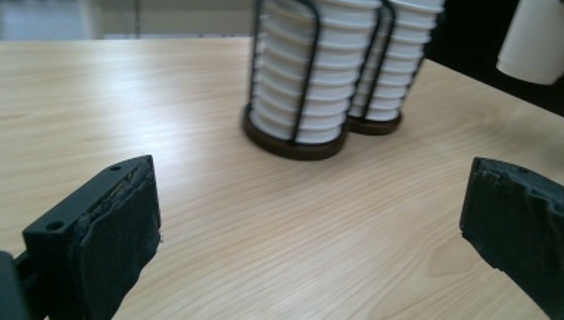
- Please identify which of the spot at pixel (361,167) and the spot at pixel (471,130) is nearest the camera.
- Closer: the spot at pixel (361,167)
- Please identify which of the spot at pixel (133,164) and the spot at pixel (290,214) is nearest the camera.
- Closer: the spot at pixel (133,164)
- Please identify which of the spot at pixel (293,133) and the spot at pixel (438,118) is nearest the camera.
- Closer: the spot at pixel (293,133)
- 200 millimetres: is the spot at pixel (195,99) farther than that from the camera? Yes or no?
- Yes
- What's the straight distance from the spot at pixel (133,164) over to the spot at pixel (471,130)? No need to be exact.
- The distance is about 425 millimetres.
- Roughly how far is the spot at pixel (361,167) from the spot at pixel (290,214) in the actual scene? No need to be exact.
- That's roughly 97 millimetres.
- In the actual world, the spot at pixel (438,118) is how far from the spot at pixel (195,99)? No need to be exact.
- I get 303 millimetres.
